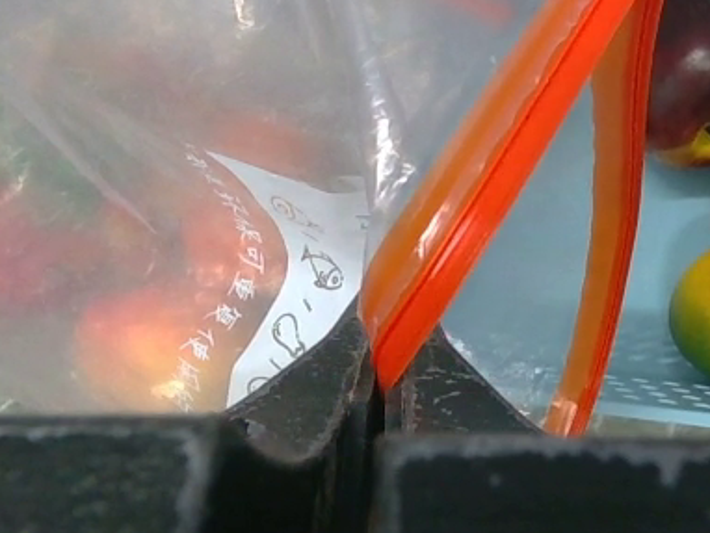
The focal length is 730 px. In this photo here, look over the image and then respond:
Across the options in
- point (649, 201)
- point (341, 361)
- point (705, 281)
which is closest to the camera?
point (341, 361)

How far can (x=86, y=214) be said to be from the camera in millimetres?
383

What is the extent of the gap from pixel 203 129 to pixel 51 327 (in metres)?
0.124

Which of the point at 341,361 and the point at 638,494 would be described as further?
the point at 341,361

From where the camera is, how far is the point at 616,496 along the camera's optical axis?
3.2 cm

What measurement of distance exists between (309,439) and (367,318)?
1.55 inches

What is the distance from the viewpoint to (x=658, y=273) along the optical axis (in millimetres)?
360

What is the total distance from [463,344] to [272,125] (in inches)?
5.75

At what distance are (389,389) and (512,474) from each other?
76 millimetres

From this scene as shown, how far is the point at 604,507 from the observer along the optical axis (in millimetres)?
32

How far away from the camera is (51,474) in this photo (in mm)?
35

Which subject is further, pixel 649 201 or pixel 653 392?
pixel 649 201

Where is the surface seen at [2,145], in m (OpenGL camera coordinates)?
(-0.185, 0.064, -0.397)

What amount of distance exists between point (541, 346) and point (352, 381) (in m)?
0.286

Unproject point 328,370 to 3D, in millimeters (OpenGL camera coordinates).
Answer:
(-4, -15, -107)

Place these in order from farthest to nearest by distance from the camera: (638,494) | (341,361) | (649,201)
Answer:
(649,201)
(341,361)
(638,494)

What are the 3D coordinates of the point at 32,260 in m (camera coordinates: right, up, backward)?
(-0.162, 0.004, -0.384)

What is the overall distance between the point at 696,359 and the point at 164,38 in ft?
0.979

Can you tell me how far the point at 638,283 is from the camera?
0.361 meters

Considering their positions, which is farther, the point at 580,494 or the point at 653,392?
the point at 653,392

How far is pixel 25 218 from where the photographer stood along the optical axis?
38.7 centimetres

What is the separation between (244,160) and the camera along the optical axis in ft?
1.185

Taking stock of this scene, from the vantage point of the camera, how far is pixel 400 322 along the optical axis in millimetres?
111
